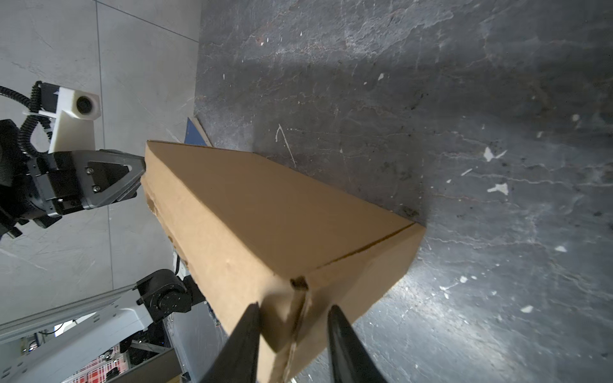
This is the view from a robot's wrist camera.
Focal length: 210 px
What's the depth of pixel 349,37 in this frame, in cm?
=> It's about 23.2 centimetres away.
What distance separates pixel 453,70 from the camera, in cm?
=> Approximately 17.1 centimetres.
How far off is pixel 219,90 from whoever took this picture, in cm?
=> Pixel 219,90 sits about 45.1 centimetres away.
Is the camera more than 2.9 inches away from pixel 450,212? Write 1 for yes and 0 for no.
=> 1
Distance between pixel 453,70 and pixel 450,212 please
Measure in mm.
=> It's about 107 millimetres.
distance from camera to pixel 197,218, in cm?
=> Estimated at 14.0 centimetres.
